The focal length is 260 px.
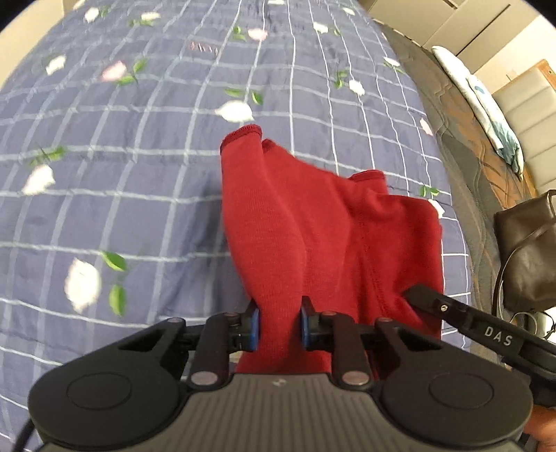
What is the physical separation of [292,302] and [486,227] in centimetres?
65.2

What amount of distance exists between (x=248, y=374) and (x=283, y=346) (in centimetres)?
7.3

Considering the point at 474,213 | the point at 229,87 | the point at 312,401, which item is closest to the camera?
the point at 312,401

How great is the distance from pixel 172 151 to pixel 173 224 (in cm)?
9.6

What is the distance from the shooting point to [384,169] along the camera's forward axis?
367 millimetres

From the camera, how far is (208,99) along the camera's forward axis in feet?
1.042

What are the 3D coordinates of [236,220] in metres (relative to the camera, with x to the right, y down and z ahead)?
(-0.027, -0.014, 0.161)

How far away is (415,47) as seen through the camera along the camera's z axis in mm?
796

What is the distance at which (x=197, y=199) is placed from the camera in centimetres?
27.4

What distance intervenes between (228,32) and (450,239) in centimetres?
57.4

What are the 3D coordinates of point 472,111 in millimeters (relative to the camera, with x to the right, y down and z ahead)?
(820, -557, 765)

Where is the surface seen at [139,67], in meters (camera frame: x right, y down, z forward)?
(-0.224, -0.279, 0.295)

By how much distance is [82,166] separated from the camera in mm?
234

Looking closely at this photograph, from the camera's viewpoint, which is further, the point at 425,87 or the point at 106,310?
the point at 425,87

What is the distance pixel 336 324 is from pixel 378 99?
0.493 meters

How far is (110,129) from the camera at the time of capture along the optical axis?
0.847ft

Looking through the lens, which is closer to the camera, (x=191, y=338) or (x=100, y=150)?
(x=191, y=338)

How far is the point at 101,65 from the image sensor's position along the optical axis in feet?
0.902

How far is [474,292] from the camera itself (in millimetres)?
419

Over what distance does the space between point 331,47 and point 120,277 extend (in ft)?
1.959

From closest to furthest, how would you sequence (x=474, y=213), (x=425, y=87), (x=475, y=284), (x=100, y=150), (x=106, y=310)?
(x=106, y=310) < (x=100, y=150) < (x=475, y=284) < (x=474, y=213) < (x=425, y=87)

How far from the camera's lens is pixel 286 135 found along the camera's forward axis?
32.6cm

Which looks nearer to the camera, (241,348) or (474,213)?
(241,348)
